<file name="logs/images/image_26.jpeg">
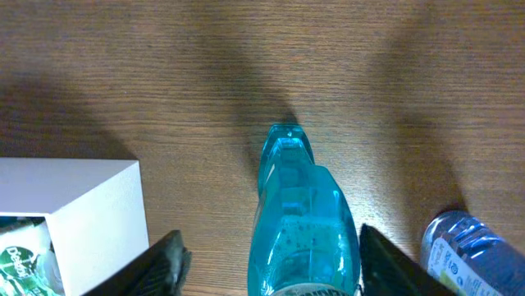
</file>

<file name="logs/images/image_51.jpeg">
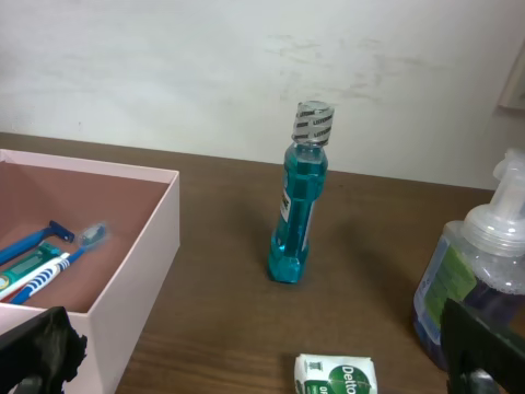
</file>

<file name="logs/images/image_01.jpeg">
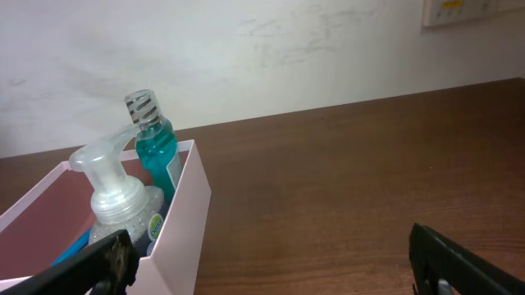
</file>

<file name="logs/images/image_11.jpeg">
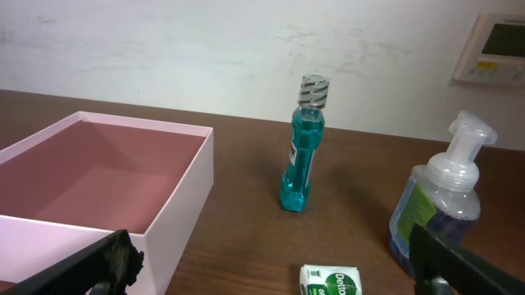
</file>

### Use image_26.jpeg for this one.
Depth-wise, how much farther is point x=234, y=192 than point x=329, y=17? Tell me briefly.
Looks like 3.6 cm.

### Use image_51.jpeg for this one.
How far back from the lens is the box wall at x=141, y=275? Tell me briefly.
I'd say 26.9 cm.

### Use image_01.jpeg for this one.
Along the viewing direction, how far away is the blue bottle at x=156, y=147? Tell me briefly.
That's 28.7 cm.

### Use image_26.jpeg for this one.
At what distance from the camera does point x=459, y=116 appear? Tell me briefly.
About 20.0 cm.

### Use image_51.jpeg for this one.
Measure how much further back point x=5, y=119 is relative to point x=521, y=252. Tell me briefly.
By about 35.5 cm.

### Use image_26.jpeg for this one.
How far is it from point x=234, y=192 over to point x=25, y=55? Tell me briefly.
I'd say 19.3 cm.

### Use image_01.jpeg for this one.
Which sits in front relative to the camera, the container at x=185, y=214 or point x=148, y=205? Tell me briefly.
Pretty sure it's point x=148, y=205.

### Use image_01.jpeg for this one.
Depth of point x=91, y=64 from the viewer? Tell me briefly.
About 57.1 cm.

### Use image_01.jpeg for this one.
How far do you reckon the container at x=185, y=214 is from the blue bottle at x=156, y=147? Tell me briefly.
7.9 cm or so.

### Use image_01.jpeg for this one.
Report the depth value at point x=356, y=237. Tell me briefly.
I'd estimate 29.4 cm.

